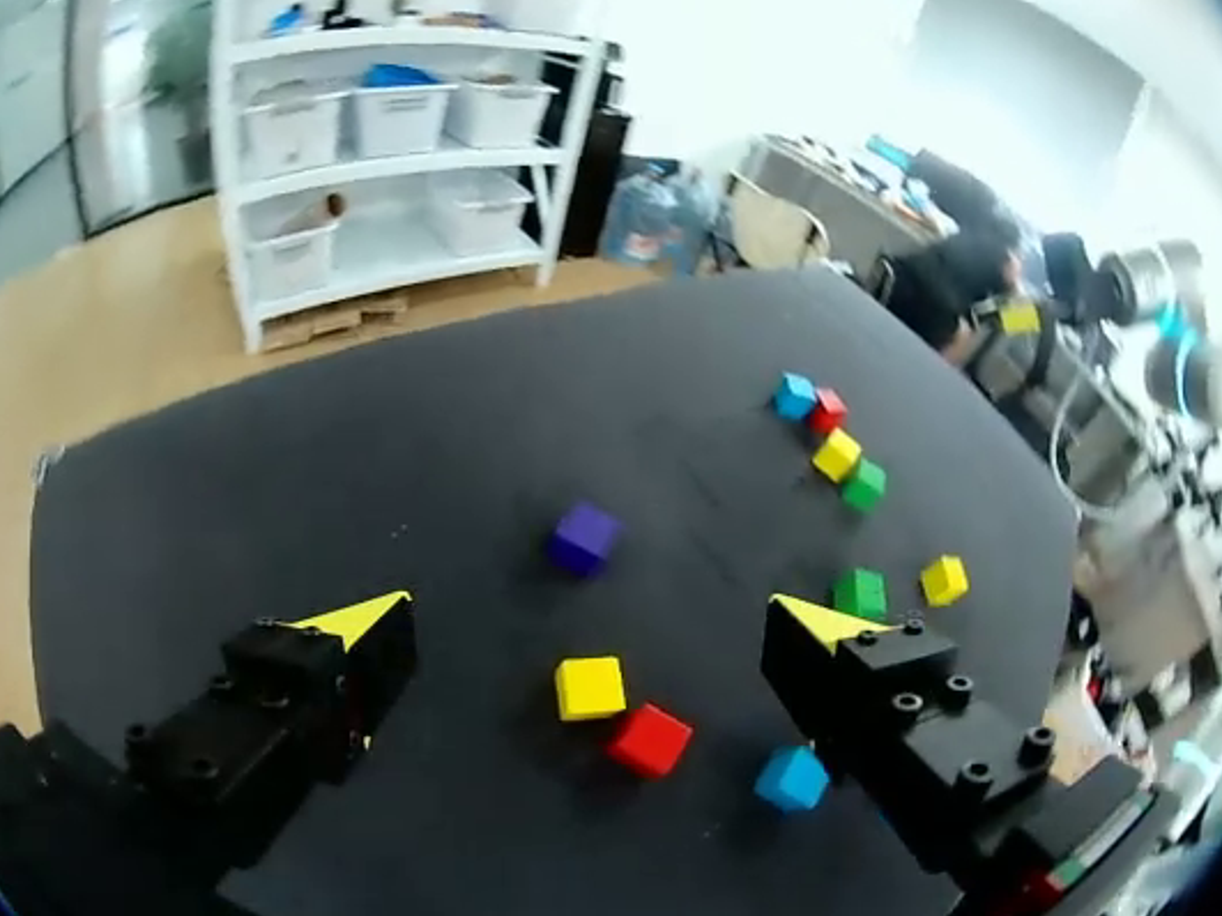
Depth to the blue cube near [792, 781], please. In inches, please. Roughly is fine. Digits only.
8
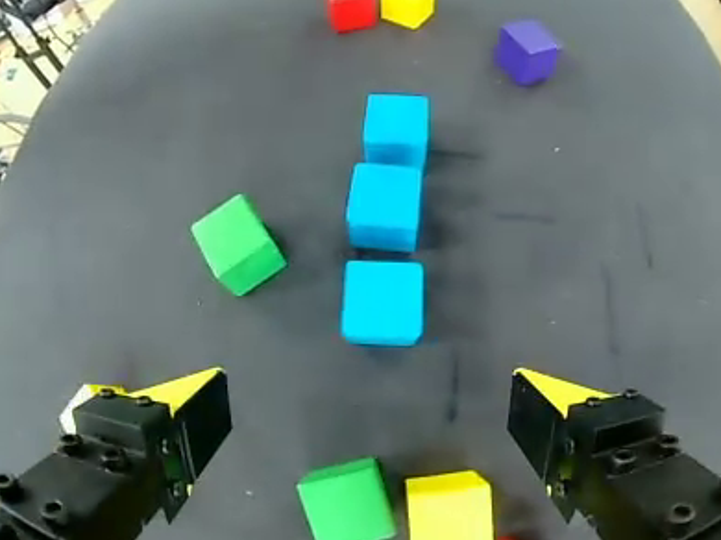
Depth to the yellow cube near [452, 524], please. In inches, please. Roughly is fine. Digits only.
4
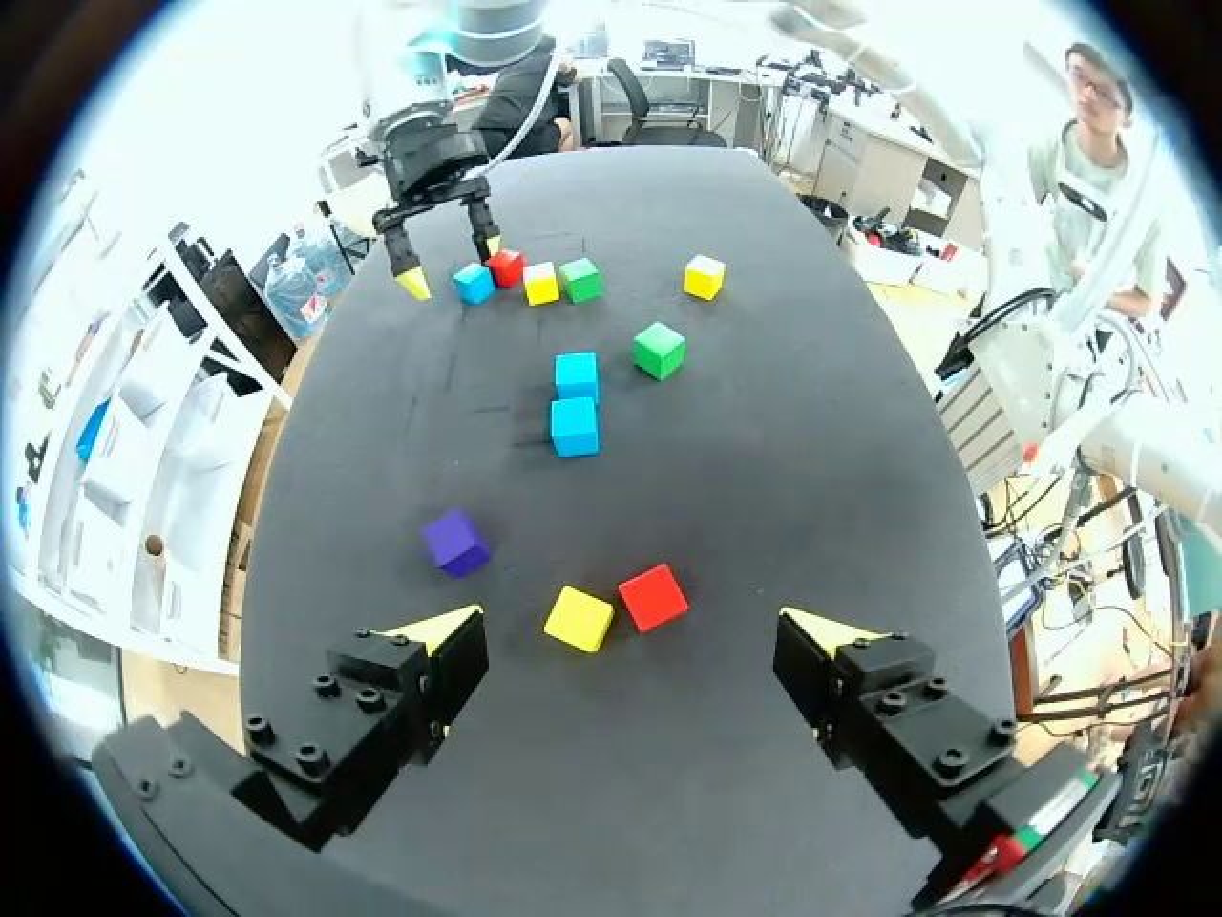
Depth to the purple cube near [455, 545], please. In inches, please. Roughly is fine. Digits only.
9
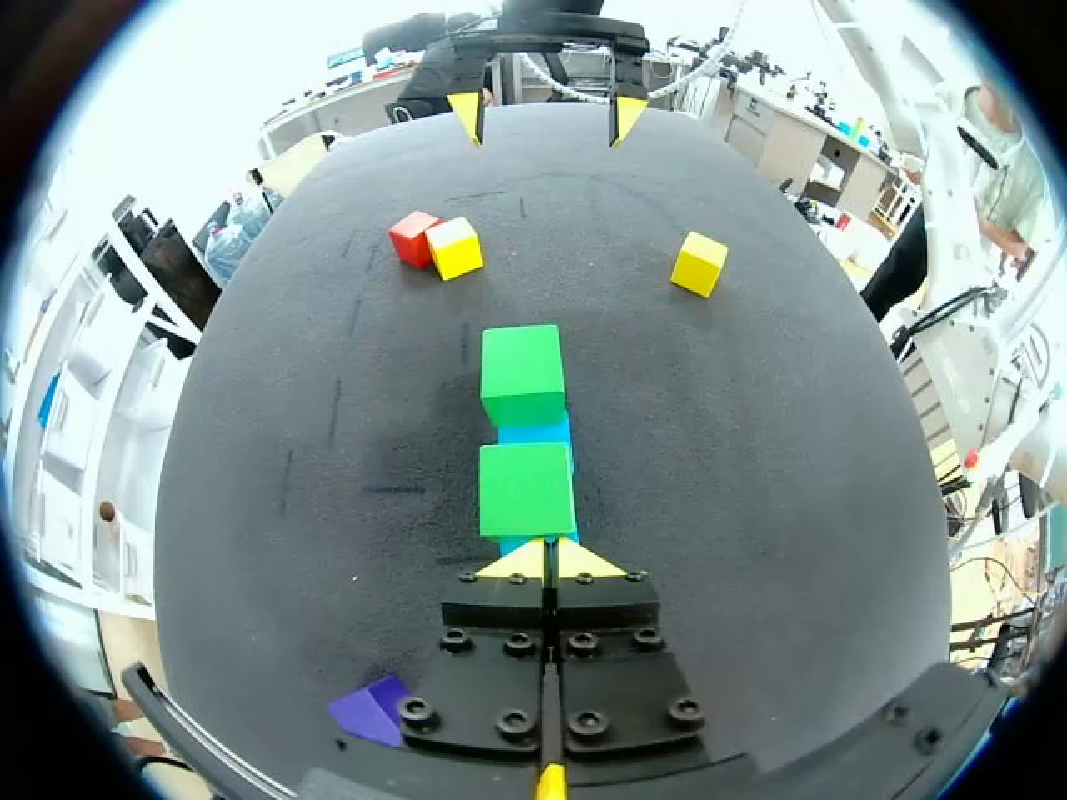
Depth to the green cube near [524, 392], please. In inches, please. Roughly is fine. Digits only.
5
